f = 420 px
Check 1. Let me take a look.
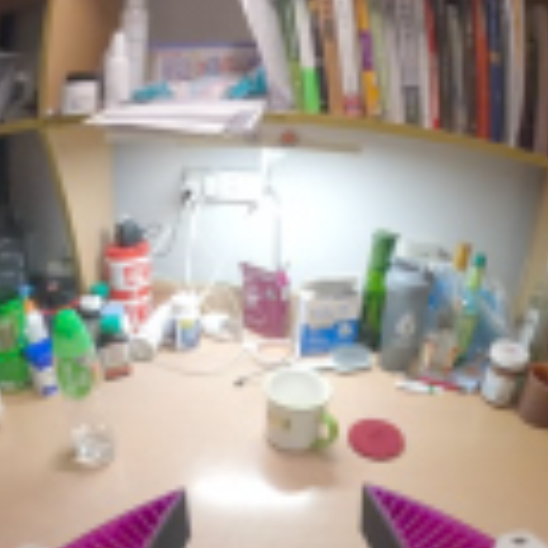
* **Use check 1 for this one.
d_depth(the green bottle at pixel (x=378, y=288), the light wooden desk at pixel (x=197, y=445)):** 25.8 cm
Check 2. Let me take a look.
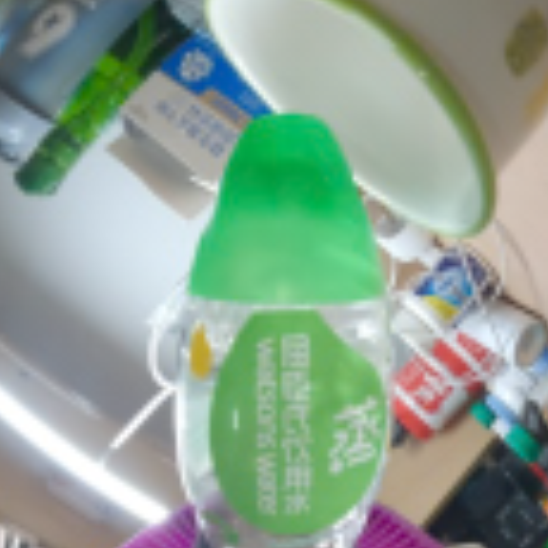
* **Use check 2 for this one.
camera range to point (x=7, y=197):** 53.1 cm
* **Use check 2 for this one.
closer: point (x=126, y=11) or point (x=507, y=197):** point (x=507, y=197)
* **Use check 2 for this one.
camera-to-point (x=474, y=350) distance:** 46.9 cm
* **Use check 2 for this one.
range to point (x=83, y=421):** 46.8 cm
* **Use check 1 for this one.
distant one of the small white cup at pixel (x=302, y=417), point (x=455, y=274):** point (x=455, y=274)
